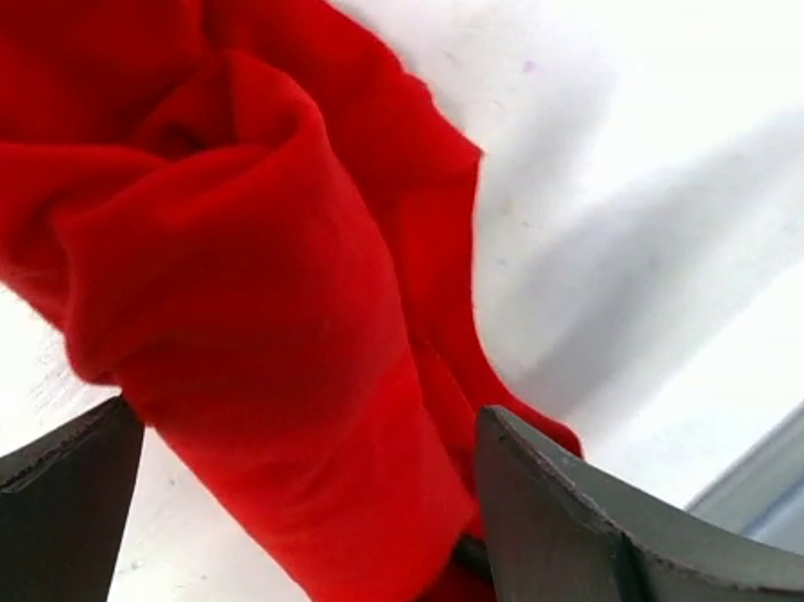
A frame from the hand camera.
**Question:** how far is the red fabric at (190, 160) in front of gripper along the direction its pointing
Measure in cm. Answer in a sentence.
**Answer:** In the gripper's forward direction, the gap from the tips to the red fabric at (190, 160) measures 1.9 cm.

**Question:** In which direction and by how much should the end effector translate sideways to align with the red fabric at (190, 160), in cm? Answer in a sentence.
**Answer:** The arm's lateral step to align the jaws with the red fabric at (190, 160) is 1.9 cm to the left.

